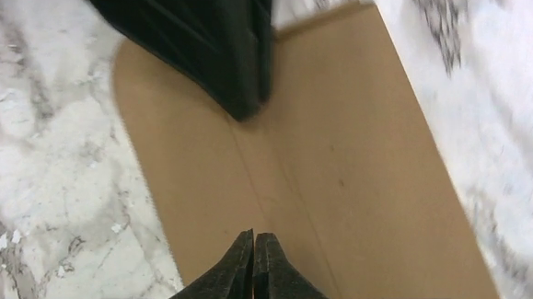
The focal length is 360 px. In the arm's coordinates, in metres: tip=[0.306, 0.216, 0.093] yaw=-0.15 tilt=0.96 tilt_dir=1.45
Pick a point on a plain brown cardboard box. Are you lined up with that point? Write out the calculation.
Plain brown cardboard box: at (337, 171)
Going straight down, the gripper lands at: (265, 232)
Error right in the picture ≈ 0.038 m
Error up in the picture ≈ 0.030 m
Picture right, in the arm's axes = (cos(yaw), sin(yaw)) = (cos(-0.15), sin(-0.15)) = (0.989, -0.149)
Picture up, in the arm's axes = (-sin(yaw), cos(yaw)) = (0.149, 0.989)
Move = error right * picture right + error up * picture up = 0.038 * (0.989, -0.149) + 0.030 * (0.149, 0.989) = (0.042, 0.024) m
New position = tip + move = (0.306, 0.216) + (0.042, 0.024) = (0.348, 0.240) m
Length of the move = sqrt(0.042^2 + 0.024^2) = 0.048 m
Lined up (within 0.02 m)? 0.048 >= 0.02, so no
